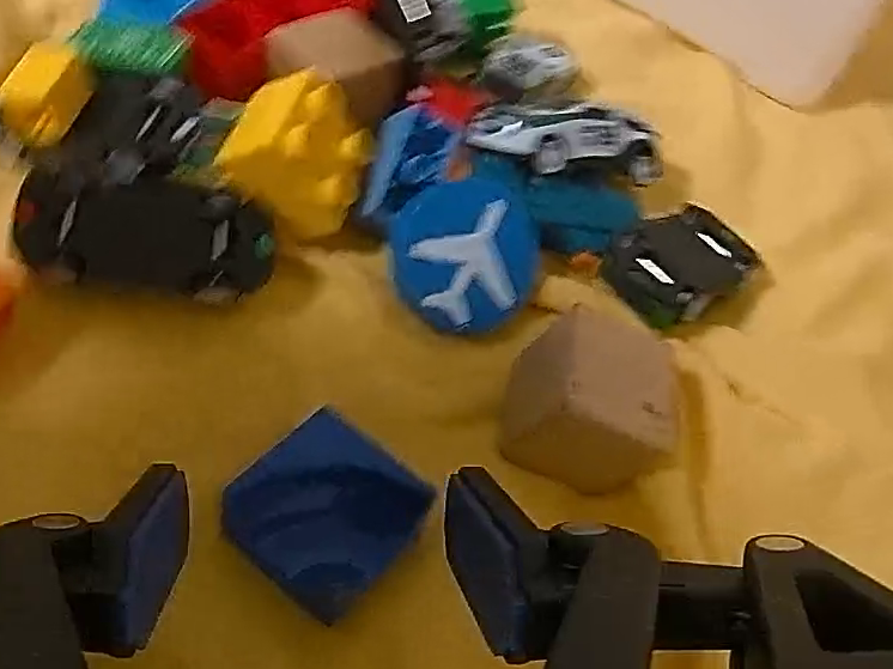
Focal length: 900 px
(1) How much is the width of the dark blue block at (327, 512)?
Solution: 34 millimetres
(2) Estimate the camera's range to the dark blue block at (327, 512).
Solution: 173 millimetres
